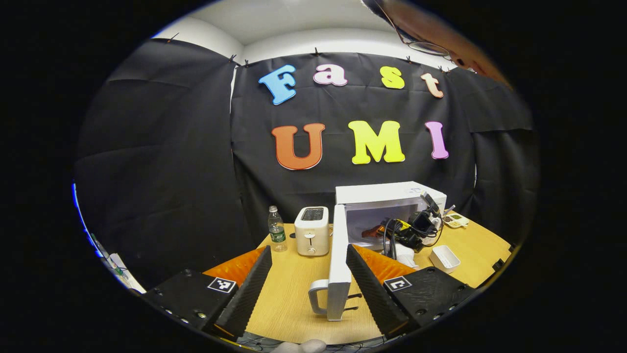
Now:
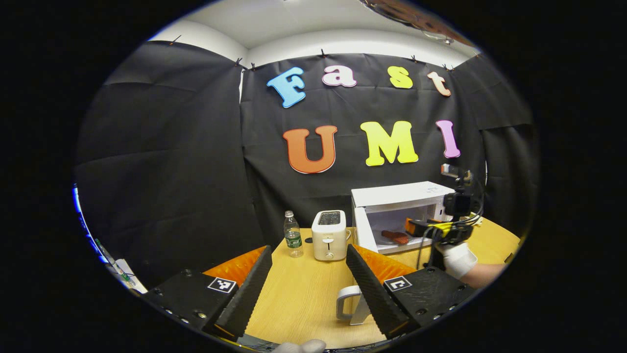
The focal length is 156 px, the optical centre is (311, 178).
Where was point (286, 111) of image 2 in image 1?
[276, 108]
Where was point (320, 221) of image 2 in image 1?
[303, 217]
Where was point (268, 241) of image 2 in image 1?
[254, 236]
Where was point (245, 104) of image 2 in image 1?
[236, 100]
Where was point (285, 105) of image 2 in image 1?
[275, 102]
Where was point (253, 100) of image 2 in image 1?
[244, 96]
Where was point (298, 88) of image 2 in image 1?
[289, 86]
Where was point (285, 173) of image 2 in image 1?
[273, 169]
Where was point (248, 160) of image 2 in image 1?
[236, 155]
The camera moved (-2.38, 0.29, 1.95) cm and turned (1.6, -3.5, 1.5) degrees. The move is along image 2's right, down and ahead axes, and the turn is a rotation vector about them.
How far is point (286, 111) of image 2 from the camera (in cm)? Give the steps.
In image 1: (276, 108)
Lens distortion: too large to triangulate
Depth ≈ 85.3 cm
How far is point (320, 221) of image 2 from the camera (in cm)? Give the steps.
In image 1: (303, 217)
Lens distortion: too large to triangulate
Depth ≈ 54.3 cm
